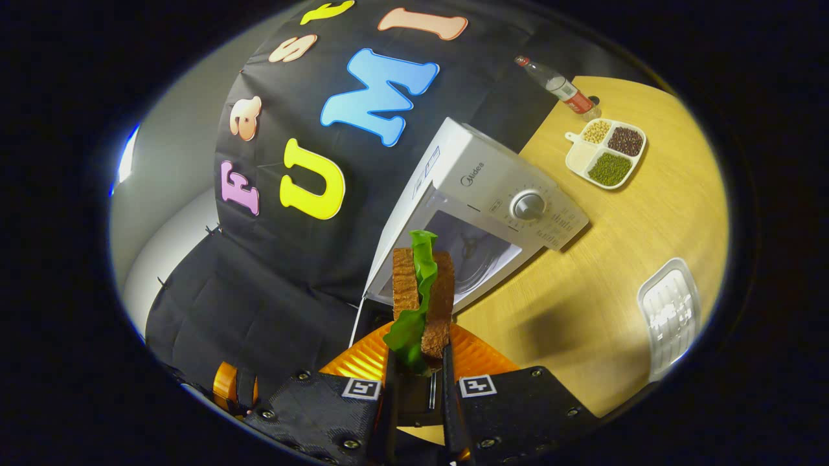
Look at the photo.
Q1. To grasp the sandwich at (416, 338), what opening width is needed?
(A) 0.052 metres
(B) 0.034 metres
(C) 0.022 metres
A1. B

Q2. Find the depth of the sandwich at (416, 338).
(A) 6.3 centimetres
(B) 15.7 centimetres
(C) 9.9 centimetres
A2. C

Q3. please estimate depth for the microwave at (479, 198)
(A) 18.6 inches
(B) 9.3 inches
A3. B

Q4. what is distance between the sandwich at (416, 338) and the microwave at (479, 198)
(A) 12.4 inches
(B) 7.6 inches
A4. B

